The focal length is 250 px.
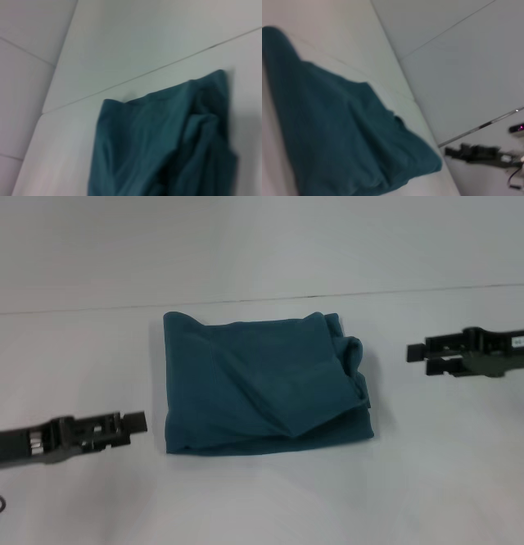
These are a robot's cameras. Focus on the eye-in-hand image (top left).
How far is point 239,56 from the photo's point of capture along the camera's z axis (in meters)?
0.352

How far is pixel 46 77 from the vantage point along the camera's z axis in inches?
39.29

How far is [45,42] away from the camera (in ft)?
3.331

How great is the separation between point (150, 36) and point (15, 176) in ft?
2.241

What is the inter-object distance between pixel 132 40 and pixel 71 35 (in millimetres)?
499

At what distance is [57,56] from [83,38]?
0.206 metres

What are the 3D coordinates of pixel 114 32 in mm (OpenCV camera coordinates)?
(-53, -191, 713)

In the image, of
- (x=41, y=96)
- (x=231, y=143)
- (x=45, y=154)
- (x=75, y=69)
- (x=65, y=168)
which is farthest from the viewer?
(x=41, y=96)

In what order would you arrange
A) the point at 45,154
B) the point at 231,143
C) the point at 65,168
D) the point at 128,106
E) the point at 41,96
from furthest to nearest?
1. the point at 41,96
2. the point at 45,154
3. the point at 65,168
4. the point at 128,106
5. the point at 231,143

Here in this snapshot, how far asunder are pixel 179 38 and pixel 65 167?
39.7 cm

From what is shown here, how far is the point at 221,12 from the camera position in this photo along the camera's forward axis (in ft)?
1.366

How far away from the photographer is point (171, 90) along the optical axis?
1.406 ft

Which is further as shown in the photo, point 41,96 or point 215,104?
point 41,96

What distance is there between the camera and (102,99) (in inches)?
23.83

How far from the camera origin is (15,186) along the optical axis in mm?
803

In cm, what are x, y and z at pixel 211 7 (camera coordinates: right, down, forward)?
(13.8, -16.3, 44.1)

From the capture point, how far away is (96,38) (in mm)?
803

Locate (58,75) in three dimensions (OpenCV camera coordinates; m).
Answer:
(-0.286, -0.092, 0.946)

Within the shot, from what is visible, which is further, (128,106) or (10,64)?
(10,64)

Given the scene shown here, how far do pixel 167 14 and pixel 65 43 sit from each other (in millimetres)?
615

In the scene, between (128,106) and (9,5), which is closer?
(128,106)

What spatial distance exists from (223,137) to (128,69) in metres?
0.304

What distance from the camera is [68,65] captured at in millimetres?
901
